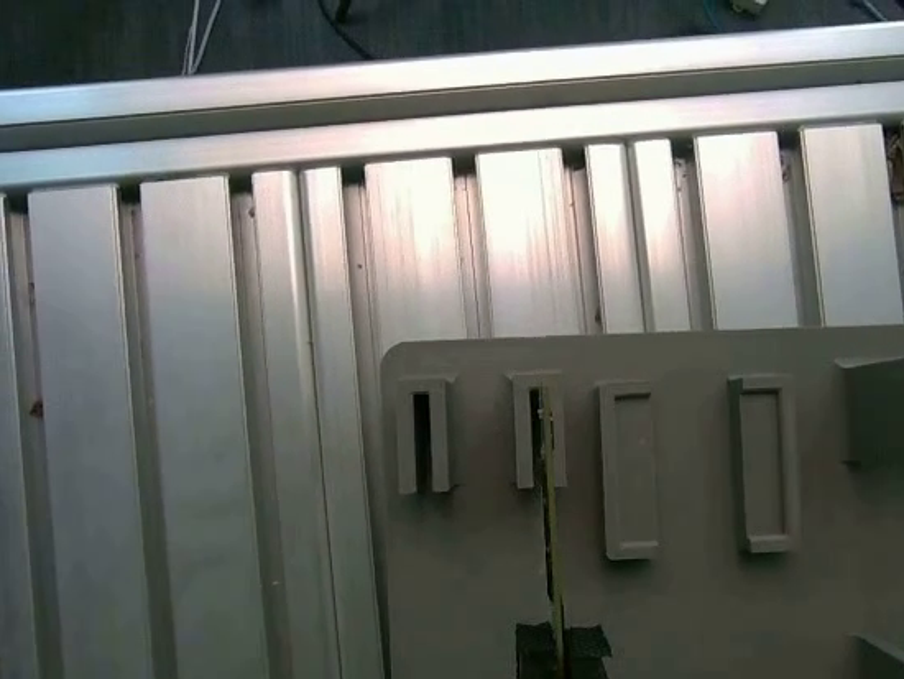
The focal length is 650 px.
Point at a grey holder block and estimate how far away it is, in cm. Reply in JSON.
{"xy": [766, 459], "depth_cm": 21.6}
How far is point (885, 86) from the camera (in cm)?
23.8
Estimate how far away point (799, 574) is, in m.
0.224
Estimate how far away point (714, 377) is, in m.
0.225
